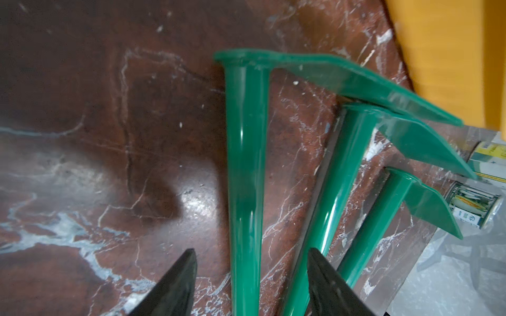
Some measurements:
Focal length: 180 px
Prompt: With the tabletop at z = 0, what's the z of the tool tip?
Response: approx. 1.6 inches

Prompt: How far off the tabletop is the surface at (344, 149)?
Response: approx. 0.8 inches

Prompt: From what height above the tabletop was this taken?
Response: approx. 4.1 inches

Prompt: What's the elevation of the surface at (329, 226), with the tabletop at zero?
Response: approx. 1.0 inches

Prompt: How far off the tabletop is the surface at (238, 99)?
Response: approx. 0.9 inches

